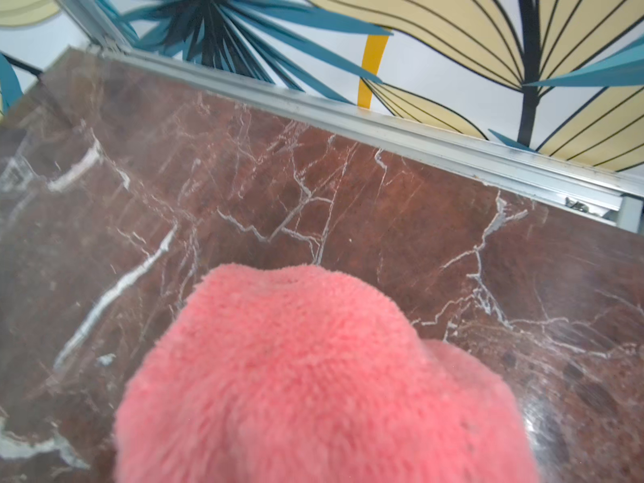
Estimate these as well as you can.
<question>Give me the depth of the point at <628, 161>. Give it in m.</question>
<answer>0.203</answer>
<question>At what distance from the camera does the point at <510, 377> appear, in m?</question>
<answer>0.146</answer>
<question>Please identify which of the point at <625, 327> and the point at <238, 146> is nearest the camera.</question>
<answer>point at <625, 327></answer>
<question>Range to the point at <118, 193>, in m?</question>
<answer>0.252</answer>
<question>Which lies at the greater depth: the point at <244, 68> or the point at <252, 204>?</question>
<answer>point at <244, 68></answer>
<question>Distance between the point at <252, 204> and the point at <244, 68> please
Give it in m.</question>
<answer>0.211</answer>
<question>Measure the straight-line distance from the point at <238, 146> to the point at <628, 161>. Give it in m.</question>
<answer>0.305</answer>
